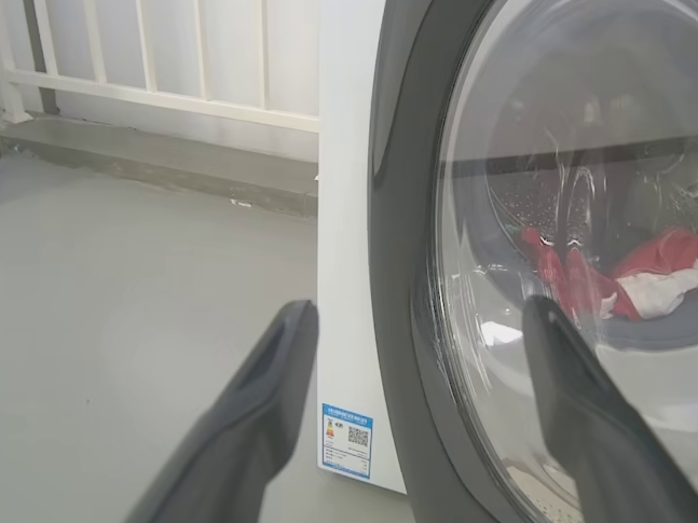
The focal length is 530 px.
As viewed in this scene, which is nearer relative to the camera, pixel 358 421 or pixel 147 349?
pixel 358 421

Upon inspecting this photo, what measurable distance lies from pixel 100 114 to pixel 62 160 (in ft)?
0.615

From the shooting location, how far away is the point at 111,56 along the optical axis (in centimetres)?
155.4

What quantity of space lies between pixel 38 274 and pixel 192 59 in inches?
26.69

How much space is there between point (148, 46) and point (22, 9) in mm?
437

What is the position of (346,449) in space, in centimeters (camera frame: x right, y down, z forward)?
(0.0, 23.4, 67.3)

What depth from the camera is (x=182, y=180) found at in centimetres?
161.6

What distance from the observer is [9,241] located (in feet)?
4.453

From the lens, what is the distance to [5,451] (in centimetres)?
77.5

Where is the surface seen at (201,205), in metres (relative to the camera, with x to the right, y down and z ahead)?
(-0.410, -0.158, 1.533)

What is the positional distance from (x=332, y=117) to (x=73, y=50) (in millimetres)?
1457

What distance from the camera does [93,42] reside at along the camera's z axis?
1534 millimetres

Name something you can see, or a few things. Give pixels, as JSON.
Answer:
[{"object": "glass", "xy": [657, 266]}]

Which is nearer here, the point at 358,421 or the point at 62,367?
the point at 358,421

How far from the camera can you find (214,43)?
1.413 m

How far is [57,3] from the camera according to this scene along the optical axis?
1.531 meters

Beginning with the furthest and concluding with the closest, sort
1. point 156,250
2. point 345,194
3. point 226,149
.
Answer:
point 226,149 → point 156,250 → point 345,194

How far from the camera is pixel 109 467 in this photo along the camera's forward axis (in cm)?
74.9
